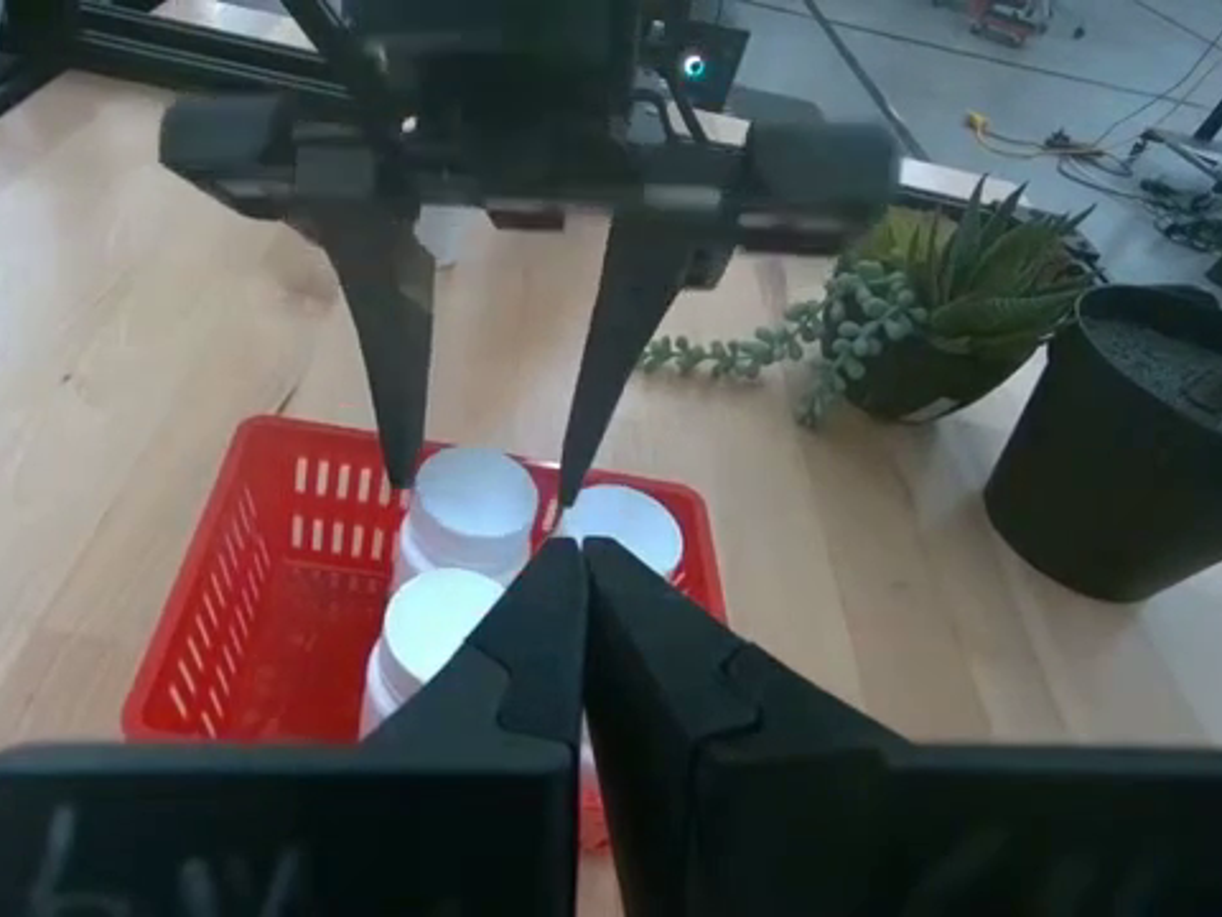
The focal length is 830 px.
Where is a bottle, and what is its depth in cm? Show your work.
Location: (477, 497)
Endpoints: (409, 514), (531, 529)
Span in pixels = √((531 − 409)² + (529 − 514)²) = 123 px
Actual span ≈ 3.5 cm
Distance = focal length × actual span ÷ span in pixels = 830 × 3.5 ÷ 123 = 23.6 cm
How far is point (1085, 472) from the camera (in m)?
0.332
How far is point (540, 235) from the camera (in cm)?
50.6
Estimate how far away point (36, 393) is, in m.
0.335
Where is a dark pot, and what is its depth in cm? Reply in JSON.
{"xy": [1126, 497], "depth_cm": 32.4}
